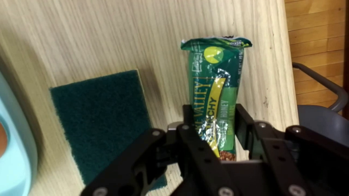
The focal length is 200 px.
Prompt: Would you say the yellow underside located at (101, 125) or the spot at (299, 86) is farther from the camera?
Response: The spot at (299, 86).

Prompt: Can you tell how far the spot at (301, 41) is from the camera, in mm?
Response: Around 919 mm.

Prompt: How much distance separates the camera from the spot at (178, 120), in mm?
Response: Around 184 mm.

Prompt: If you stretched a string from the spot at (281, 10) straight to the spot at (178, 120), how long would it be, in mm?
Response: Around 129 mm.

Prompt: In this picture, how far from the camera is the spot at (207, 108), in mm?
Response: Around 152 mm.

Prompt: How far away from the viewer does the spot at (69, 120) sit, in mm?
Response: Around 161 mm.

